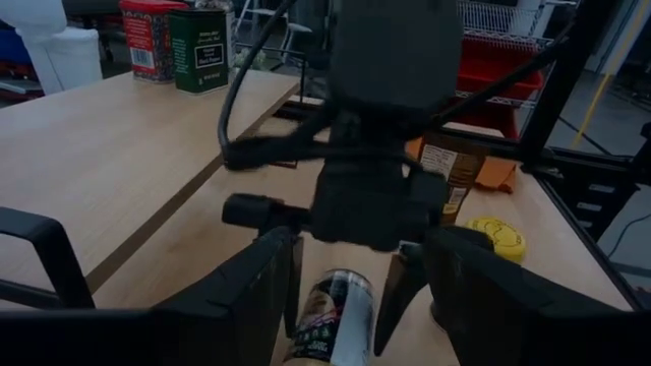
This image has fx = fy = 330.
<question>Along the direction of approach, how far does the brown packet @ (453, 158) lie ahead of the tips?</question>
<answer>0.301 m or so.</answer>
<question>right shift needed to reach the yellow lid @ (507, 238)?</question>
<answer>Yep</answer>
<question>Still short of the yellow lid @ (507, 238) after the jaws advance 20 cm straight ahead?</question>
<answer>Nope</answer>
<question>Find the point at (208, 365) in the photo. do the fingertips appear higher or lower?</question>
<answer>In the photo, the fingertips appear higher than the point at (208, 365).</answer>
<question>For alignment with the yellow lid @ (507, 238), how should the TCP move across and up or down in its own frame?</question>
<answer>To line the gripper up with the yellow lid @ (507, 238) in its own frame, it should move 0.132 m to the right and 0.073 m down.</answer>
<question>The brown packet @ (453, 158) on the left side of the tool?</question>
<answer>Nope</answer>
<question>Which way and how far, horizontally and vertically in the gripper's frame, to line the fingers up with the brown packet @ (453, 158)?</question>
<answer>The gripper should go 0.145 m to the right and 0.052 m down.</answer>
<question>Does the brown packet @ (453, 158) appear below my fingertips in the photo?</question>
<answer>Nope.</answer>
